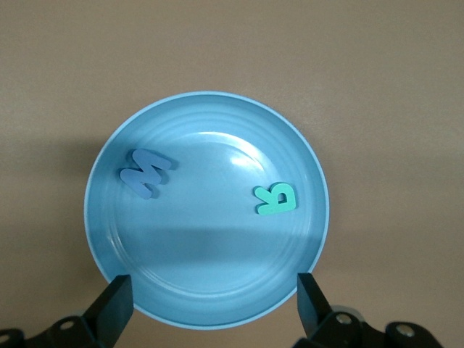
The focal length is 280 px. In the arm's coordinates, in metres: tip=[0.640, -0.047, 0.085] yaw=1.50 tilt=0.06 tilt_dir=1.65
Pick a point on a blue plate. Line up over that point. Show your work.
Blue plate: at (213, 261)
Spot straight below the gripper: (214, 232)
Gap right in the picture ≈ -0.001 m
Gap up in the picture ≈ -0.026 m
Picture right, in the arm's axes = (cos(yaw), sin(yaw)) = (cos(1.50), sin(1.50)) = (0.071, 0.997)
Picture up, in the arm's axes = (-sin(yaw), cos(yaw)) = (-0.997, 0.071)
Move = gap right * picture right + gap up * picture up = -0.001 * (0.071, 0.997) + (-0.026) * (-0.997, 0.071) = (0.026, -0.003) m
Goal = tip + move = (0.640, -0.047) + (0.026, -0.003) = (0.666, -0.050) m
Length of the move = sqrt(0.026^2 + (-0.003)^2) = 0.026 m
Lined up before the move (within 0.02 m)? 0.026 >= 0.02, so no
